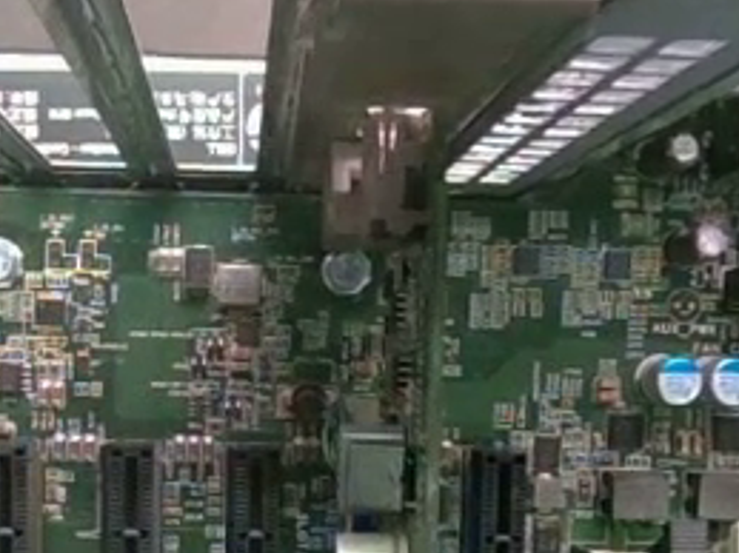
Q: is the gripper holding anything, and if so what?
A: can't tell, no gripper is clearly visible
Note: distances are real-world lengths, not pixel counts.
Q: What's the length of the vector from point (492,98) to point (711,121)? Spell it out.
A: eight centimetres
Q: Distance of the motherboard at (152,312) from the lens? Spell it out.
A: nineteen centimetres
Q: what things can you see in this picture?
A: a green circuit board with capacitors, chips and dark slots, plus metal bars and a label with white print near the top.
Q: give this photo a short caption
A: close-up inside a computer case
